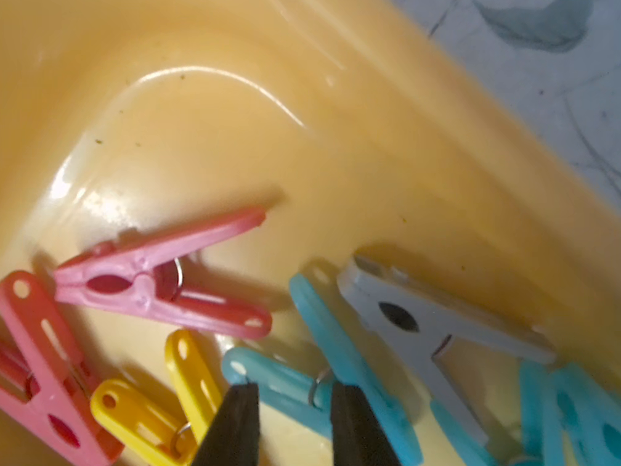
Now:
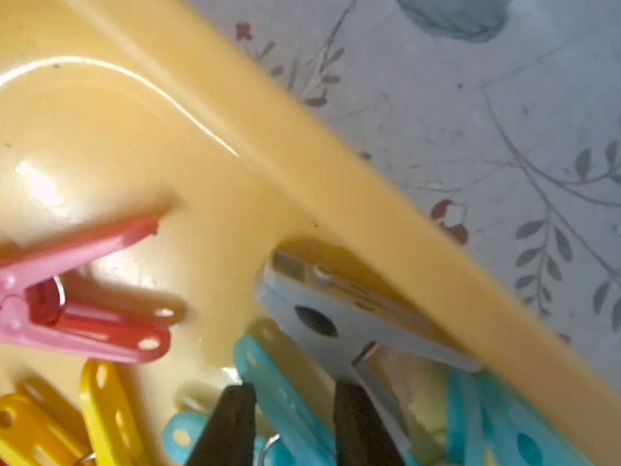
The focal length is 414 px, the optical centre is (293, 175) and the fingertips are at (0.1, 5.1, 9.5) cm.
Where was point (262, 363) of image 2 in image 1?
[349, 353]
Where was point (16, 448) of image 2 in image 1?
[123, 423]
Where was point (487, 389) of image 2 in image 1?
[570, 379]
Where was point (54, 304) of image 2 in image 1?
[173, 284]
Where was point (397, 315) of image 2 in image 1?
[471, 312]
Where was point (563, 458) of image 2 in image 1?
out of view
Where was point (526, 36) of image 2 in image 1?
[605, 46]
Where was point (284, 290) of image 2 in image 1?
[368, 286]
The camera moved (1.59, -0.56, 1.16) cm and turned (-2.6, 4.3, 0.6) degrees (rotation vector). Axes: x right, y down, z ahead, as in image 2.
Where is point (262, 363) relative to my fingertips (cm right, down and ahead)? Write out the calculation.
In image 1: (349, 353)
Lens distortion: small
With the camera's turn undone = (349, 353) rotated by (2.6, -4.3, -0.6) degrees = (319, 330)
Shift in x = 319 − 262 = 57 px
Pixels from centre = 319 − 293 = 26 px
Depth = (focal length × move right − pixels from centre × move ahead) / shift = (414 × 1.59 − 26 × 1.16) / 57 = (658.26 − 30.16) / 57 = 628.1 / 57 = 11.0 cm
Right of the camera ≈ -0.8 cm
Down from the camera ≈ 4.7 cm
From the fingertips = (right, down, depth) − fingertips = (-0.8, 4.7, 11.0) − (0.1, 5.1, 9.5) = (-0.9, -0.4, 1.5) cm
If I closed now, would that point be between the fingertips? maybe
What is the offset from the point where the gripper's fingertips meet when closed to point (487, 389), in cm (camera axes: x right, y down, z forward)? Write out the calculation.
In image 1: (570, 379)
Lens distortion: small
With the camera's turn undone = (570, 379) rotated by (2.6, -4.3, -0.6) degrees = (524, 345)
Shift in y = 345 − 389 = -44 px
Pixels from centre = 345 − 175 = 170 px
Depth = (focal length × move down − pixels from centre × move ahead) / shift = (414 × (-0.56) − 170 × 1.16) / (-44) = (-231.84 − 197.2) / (-44) = -429.04 / (-44) = 9.8 cm
Right of the camera ≈ 4.6 cm
Down from the camera ≈ 4.7 cm
From the fingertips = (right, down, depth) − fingertips = (4.6, 4.7, 9.8) − (0.1, 5.1, 9.5) = (4.5, -0.4, 0.3) cm
If I closed now, would that point be between the fingertips? maybe
